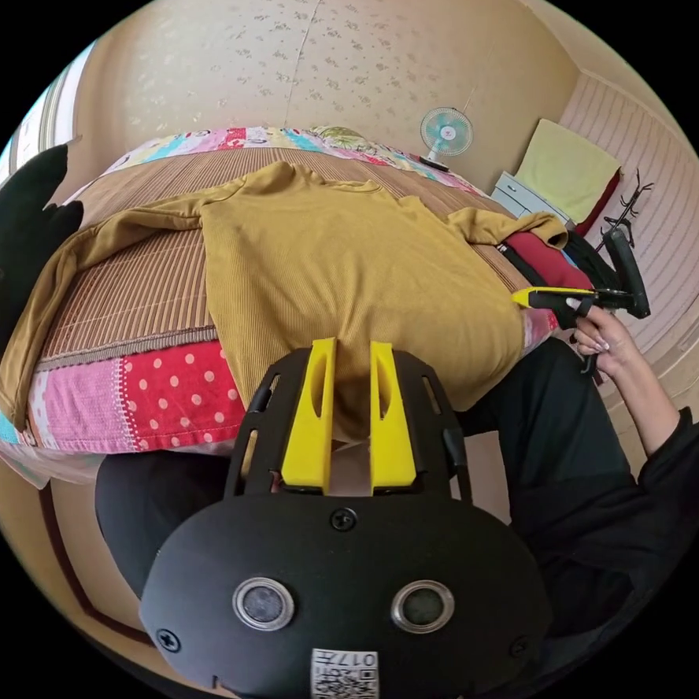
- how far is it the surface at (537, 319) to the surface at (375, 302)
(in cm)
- 37.7 cm
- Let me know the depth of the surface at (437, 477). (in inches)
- 2.4 in
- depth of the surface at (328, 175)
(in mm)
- 484 mm
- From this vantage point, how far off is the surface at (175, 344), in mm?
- 150 mm
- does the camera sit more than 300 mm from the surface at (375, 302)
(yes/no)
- no
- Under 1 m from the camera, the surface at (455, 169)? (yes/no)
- no
